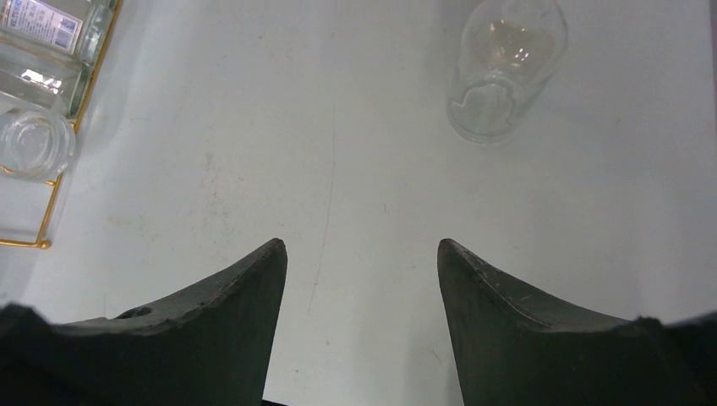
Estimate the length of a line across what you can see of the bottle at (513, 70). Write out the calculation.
Physical span ~ 8.2 cm
Edge pixels: (458, 58), (549, 78)
Span in the image = sqrt((549 - 458)**2 + (78 - 58)**2) = 93 px
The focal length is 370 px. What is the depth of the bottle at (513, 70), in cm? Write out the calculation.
Distance = focal length * physical span / span in the image = 370 * 8.2 / 93 = 32.6 cm
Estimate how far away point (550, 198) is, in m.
0.41
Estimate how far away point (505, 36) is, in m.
0.31
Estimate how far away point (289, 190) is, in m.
0.45
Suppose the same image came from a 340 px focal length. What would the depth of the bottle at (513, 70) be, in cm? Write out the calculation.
Distance = focal length * physical span / span in the image = 340 * 8.2 / 93 = 30.0 cm
